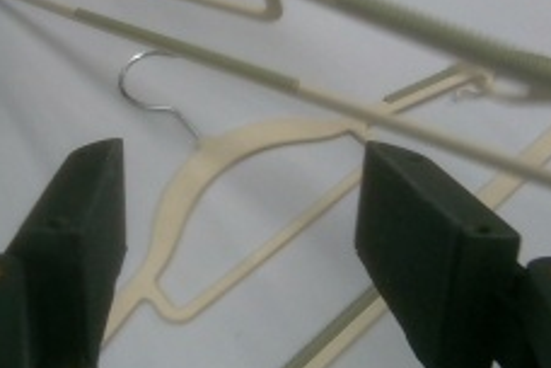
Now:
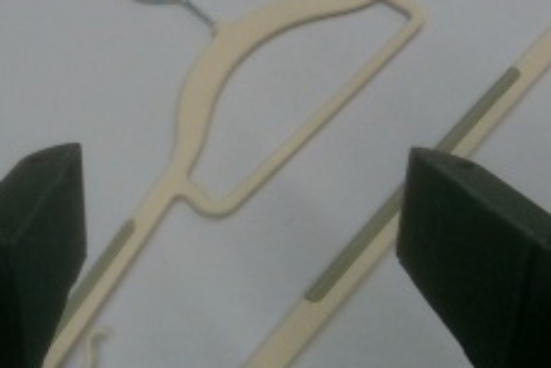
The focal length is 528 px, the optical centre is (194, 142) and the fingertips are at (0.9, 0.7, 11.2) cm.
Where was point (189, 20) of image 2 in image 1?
[178, 132]
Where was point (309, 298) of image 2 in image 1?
out of view
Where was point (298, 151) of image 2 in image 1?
[256, 269]
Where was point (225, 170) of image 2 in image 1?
[189, 280]
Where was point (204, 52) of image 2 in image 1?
[186, 163]
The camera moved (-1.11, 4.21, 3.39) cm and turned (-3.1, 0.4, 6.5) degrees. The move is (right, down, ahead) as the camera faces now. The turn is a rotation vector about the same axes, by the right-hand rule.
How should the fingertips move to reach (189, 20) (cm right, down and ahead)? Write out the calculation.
In image 1: (178, 132)
Lens distortion: small
Without the rotation = (178, 132) rotated by (3.1, -0.4, -6.5) degrees = (172, 106)
Parallax in y = 106 - 20 = 86 px
Pixels from centre = 106 - 142 = -36 px
Depth = (focal length * move down - pixels from centre * move ahead) / parallax = (528 * 4.21 - (-36) * 3.39) / 86 = (2222.88 - (-122.04)) / 86 = 2344.92 / 86 = 27.3 cm
Right of the camera = (x - centre x) * depth / focal length = (189 - 194) * 27.3 / 528 = -0.3 cm
Down from the camera = (y - centre y) * depth / focal length = (20 - 142) * 27.3 / 528 = -6.3 cm
From the fingertips = (right, down, depth) - fingertips = (-0.3, -6.3, 27.3) - (0.9, 0.7, 11.2) = (-1.2, -7.0, 16.1) cm
If I closed now, would that point be between the fingertips? no
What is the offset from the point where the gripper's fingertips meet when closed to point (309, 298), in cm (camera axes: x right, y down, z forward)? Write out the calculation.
In image 1: out of view, so can't triangulate
Depth by eye ~ 20.3 cm
Right of the camera = (x - centre x) * depth / focal length = (309 - 194) * 20.3 / 528 = 4.4 cm
Down from the camera = (y - centre y) * depth / focal length = (298 - 142) * 20.3 / 528 = 6.0 cm
From the fingertips = (right, down, depth) - fingertips = (4.4, 6.0, 20.3) - (0.9, 0.7, 11.2) = (3.5, 5.3, 9.1) cm
If I closed now, would that point be between the fingertips? no
